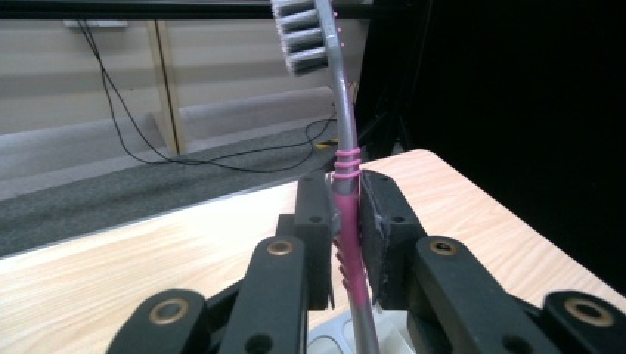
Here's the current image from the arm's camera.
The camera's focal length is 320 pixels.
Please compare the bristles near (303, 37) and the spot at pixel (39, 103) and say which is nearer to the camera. the bristles near (303, 37)
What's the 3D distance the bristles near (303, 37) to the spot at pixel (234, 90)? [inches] 59 inches
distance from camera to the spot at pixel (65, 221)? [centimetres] 118 centimetres
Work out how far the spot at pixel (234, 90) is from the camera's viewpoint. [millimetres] 1498 millimetres
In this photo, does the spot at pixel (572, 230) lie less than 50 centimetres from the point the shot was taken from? no
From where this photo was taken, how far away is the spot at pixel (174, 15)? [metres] 0.82 metres
